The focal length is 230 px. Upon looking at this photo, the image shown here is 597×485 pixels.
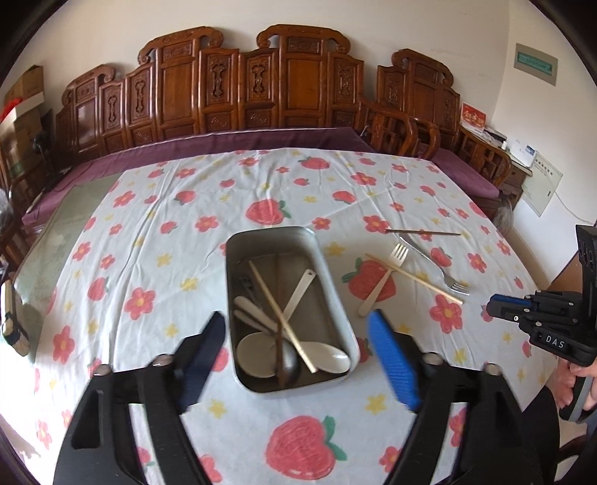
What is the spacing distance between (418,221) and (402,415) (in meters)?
0.387

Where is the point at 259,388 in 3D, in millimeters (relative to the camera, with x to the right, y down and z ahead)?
(-37, 132, 194)

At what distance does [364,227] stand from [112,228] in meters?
0.531

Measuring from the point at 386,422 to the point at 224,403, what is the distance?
18.4 centimetres

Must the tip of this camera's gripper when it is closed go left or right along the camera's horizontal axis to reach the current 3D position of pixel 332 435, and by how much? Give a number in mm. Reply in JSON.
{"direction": "right", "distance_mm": 37}

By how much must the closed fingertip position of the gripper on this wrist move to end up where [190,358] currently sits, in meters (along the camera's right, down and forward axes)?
(-0.042, 0.006, -0.054)

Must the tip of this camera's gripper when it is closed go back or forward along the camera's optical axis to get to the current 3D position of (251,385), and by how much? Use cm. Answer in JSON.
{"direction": "forward", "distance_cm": 6.5}

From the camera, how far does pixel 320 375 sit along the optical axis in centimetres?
23.7

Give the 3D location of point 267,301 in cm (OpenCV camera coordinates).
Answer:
(-4.1, 6.3, 30.0)

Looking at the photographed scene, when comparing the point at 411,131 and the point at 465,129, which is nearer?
the point at 411,131

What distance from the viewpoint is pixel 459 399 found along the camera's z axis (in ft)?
0.189

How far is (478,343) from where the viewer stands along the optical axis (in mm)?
258

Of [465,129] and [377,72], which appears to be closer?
[377,72]

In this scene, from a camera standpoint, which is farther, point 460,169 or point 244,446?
point 460,169

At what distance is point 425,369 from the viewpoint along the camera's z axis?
0.222 feet

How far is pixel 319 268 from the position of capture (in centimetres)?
30.9

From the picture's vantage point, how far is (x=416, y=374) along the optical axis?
0.067 m

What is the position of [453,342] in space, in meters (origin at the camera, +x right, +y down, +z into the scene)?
(0.229, 0.130, 0.264)

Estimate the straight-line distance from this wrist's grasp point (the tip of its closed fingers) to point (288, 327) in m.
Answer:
0.136

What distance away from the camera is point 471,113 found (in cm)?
111.7

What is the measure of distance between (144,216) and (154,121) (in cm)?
101.5

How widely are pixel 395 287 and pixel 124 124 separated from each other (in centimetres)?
156.2

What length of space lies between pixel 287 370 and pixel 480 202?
4.193 feet

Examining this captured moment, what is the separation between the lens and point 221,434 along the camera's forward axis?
0.588 feet

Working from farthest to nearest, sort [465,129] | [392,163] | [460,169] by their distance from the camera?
[465,129], [460,169], [392,163]

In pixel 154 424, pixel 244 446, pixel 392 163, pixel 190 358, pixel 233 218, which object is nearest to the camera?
pixel 154 424

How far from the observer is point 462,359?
0.244 meters
